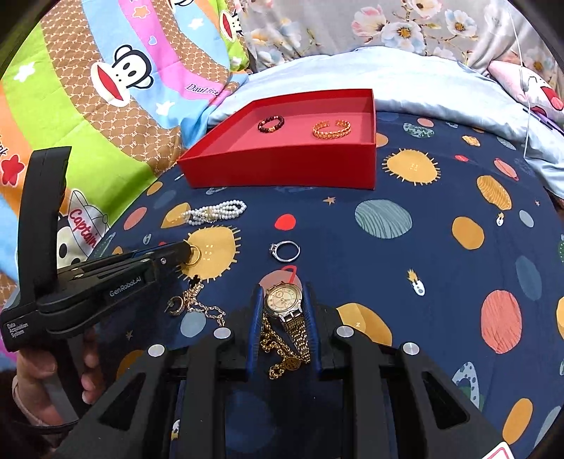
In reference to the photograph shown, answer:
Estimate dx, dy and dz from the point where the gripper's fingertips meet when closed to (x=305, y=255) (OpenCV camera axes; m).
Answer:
(0.016, -0.023, 0.038)

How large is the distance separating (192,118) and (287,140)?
28.2 centimetres

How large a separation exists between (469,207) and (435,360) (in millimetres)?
146

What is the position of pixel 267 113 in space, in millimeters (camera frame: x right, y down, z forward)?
(-32, -254, 393)

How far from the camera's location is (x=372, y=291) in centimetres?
13.4

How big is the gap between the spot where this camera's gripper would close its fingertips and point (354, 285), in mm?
49

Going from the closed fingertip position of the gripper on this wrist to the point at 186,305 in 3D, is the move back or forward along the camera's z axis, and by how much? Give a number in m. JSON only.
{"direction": "forward", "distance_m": 0.033}

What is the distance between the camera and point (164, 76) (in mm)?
446

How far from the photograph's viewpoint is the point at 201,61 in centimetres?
52.9

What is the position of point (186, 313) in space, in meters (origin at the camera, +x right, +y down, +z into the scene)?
(-0.079, 0.061, 0.158)

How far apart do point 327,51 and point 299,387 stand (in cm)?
126.4

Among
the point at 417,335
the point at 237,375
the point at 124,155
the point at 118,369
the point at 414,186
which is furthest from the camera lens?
the point at 124,155

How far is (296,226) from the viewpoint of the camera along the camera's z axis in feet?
0.62

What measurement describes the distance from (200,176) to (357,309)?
23.7 cm

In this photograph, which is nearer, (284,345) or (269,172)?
(284,345)

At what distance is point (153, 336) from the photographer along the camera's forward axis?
0.487 feet

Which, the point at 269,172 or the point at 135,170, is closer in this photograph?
the point at 269,172

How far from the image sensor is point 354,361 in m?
0.06

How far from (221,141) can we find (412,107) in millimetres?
338

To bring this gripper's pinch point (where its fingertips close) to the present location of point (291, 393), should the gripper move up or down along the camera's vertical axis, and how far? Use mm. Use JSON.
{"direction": "down", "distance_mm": 54}

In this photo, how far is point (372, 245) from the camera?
0.512 feet

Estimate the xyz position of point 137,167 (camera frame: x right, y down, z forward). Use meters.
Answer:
(-0.286, -0.139, 0.343)

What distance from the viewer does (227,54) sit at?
597 millimetres

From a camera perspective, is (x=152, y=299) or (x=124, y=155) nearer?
(x=152, y=299)

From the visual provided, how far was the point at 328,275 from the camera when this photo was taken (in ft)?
0.50

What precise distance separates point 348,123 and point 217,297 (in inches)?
11.63

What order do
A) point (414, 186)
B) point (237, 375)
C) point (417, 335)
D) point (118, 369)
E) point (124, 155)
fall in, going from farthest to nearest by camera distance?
point (124, 155), point (414, 186), point (118, 369), point (417, 335), point (237, 375)
